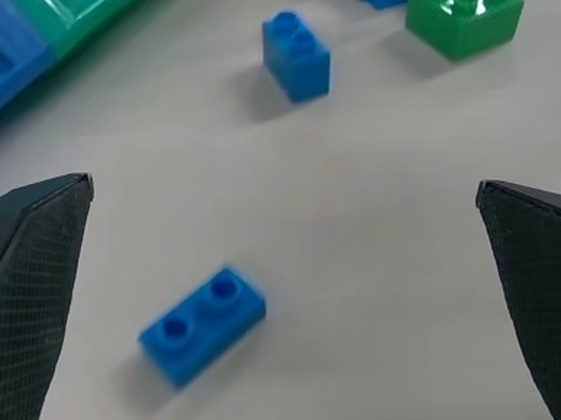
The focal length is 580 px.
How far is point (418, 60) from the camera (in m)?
0.238
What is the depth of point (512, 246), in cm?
9.3
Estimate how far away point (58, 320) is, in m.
0.085
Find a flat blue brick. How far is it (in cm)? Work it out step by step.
Location: (202, 325)
Endpoints: (156, 364), (252, 284)
Apparent size = sqrt((252 - 156)^2 + (364 - 284)^2) = 125 px
Physical size: about 3.2 cm
Depth = focal length * physical size / apparent size = 580 * 3.2 / 125 = 14.8 cm
